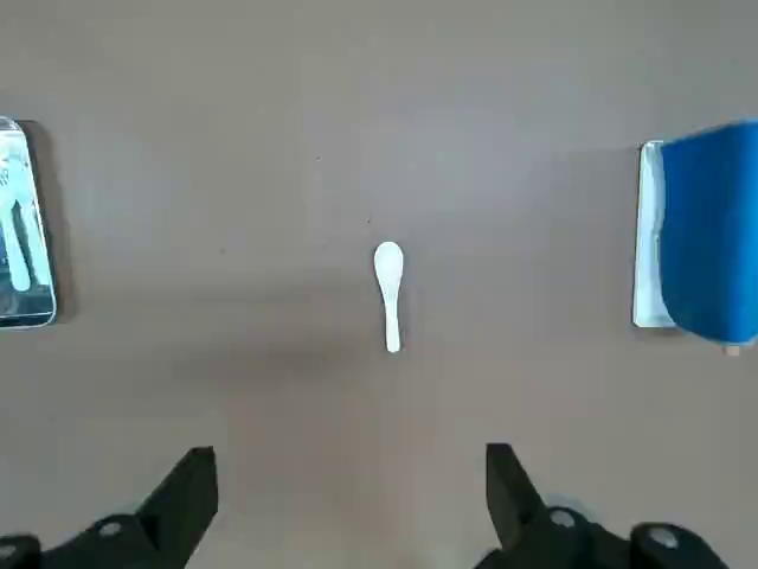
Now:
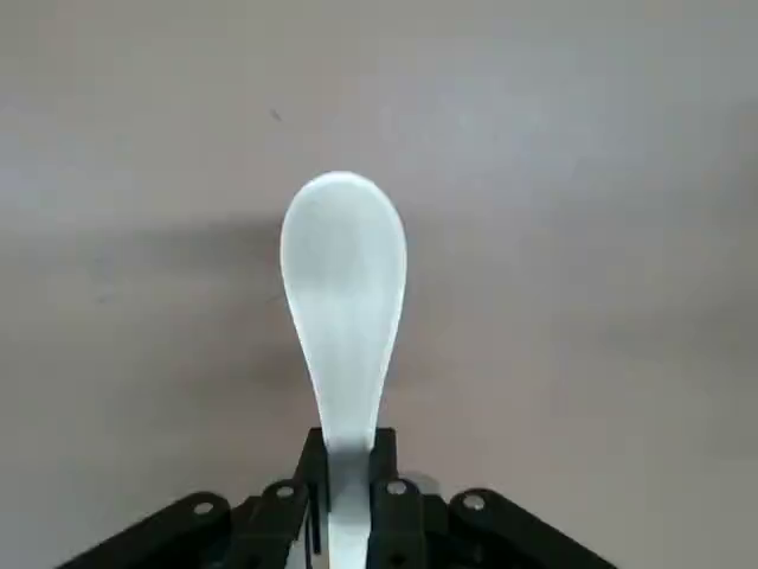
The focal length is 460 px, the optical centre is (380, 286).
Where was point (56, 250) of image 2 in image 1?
[198, 223]
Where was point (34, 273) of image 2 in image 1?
[185, 235]
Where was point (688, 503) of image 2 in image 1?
[540, 368]
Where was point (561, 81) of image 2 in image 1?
[458, 140]
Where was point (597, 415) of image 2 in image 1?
[486, 316]
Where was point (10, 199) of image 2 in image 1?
[177, 196]
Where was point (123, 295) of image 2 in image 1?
[232, 248]
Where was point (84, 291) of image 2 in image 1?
[211, 245]
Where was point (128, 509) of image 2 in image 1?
[224, 373]
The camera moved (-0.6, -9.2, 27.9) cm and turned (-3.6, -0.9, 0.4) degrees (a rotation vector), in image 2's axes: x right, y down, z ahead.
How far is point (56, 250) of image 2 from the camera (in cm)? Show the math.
In image 1: (198, 223)
Lens distortion: small
Corrected for the turn = (198, 223) rotated by (3.6, 0.9, -0.4) degrees = (204, 195)
Parallax in x = 204 - 56 = 148 px
Pixels from centre = 204 - 380 = -176 px
Depth = (focal length * move right - pixels from centre * move ahead) / parallax = (460 * (-0.6) - (-176) * 27.9) / 148 = (-276 - (-4910.4)) / 148 = 4634.4 / 148 = 31.3 cm
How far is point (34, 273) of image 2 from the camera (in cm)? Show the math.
In image 1: (185, 235)
Lens distortion: small
Corrected for the turn = (185, 235) rotated by (3.6, 0.9, -0.4) degrees = (191, 207)
Parallax in x = 191 - 34 = 157 px
Pixels from centre = 191 - 380 = -189 px
Depth = (focal length * move right - pixels from centre * move ahead) / parallax = (460 * (-0.6) - (-189) * 27.9) / 157 = (-276 - (-5273.1)) / 157 = 4997.1 / 157 = 31.8 cm
